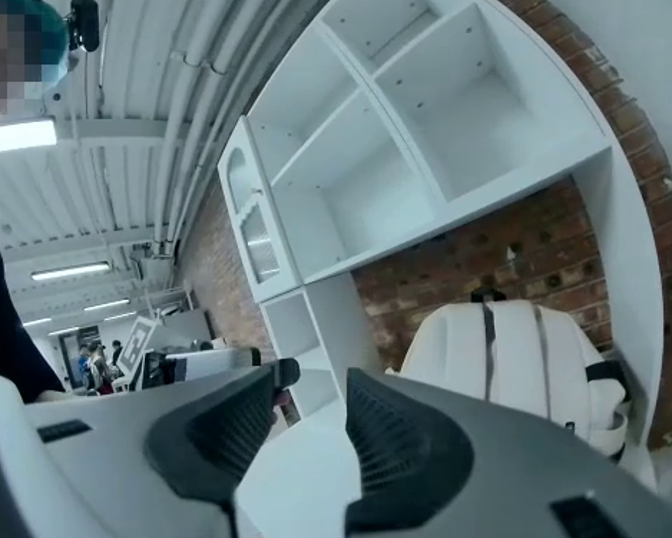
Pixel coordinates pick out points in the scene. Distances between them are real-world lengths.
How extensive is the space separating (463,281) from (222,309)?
6.940 ft

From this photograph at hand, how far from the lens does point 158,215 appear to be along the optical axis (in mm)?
1821

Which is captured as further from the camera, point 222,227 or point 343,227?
point 222,227

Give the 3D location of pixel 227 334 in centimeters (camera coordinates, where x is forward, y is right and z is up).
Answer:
(206.8, -114.0, -71.0)

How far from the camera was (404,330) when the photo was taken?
764 millimetres

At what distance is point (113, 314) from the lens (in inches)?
104.14

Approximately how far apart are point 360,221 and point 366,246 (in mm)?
85

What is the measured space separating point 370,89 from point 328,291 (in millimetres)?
539

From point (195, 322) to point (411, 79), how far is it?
2.917 m

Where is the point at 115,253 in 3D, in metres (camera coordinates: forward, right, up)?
(2.413, -3.463, 0.231)

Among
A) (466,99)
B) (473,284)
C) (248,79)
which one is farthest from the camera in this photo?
(248,79)

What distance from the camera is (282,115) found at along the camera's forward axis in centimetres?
70.3

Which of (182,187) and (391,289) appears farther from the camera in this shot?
(182,187)

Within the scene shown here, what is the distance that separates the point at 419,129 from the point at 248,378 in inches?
23.29

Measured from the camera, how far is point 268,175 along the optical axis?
25.38 inches

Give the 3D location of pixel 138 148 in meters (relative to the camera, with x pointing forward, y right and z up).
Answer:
(1.333, -1.772, 1.105)

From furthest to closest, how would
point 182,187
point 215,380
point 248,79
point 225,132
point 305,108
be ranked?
point 182,187
point 225,132
point 248,79
point 305,108
point 215,380

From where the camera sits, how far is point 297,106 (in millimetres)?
688

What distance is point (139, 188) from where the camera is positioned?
70.53 inches

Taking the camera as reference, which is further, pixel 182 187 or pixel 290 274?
pixel 182 187

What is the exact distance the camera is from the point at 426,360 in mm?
379

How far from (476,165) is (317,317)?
0.586 meters

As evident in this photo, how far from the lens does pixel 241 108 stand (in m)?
1.208
